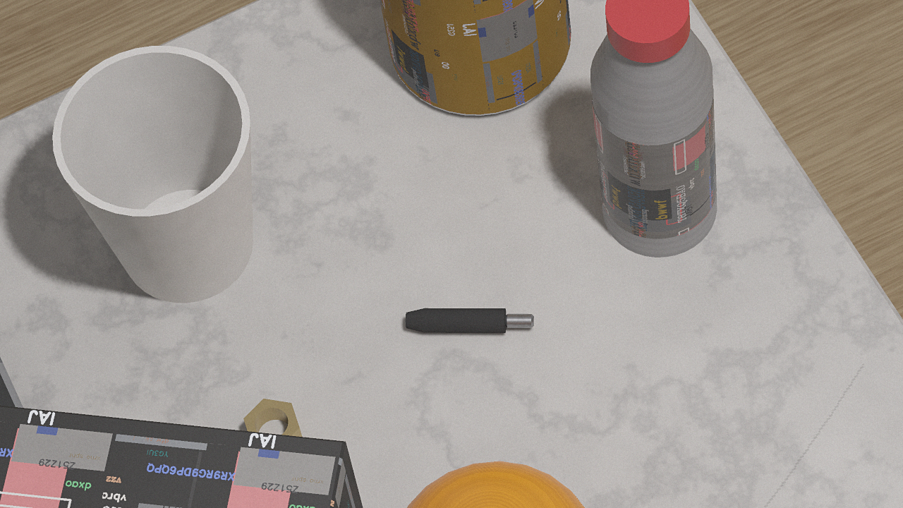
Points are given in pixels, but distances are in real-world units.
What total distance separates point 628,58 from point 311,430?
0.653 ft

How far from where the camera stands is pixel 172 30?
2090 millimetres

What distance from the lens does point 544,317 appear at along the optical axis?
1285 mm

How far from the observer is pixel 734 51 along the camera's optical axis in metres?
2.05

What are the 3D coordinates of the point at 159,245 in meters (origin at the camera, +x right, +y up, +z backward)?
(-0.110, 0.003, -1.247)

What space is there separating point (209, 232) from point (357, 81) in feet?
0.41

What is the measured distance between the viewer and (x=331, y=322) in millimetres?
1292

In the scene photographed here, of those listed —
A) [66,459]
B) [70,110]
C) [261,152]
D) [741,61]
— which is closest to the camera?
[66,459]

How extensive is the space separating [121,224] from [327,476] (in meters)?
0.32

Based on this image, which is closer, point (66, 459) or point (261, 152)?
point (66, 459)

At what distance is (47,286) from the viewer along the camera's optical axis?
1311 mm

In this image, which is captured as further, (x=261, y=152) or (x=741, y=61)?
(x=741, y=61)

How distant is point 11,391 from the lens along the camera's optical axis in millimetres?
1246

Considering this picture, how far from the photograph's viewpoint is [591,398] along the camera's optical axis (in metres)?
1.27

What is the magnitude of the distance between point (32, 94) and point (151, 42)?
0.266 feet

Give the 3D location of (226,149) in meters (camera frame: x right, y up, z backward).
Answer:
(-0.087, 0.040, -1.287)

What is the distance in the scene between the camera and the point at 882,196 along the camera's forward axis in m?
1.99

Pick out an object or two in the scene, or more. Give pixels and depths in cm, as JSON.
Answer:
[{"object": "bottle", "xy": [655, 128], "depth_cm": 120.9}, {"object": "cup", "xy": [161, 158], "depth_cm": 130.5}]
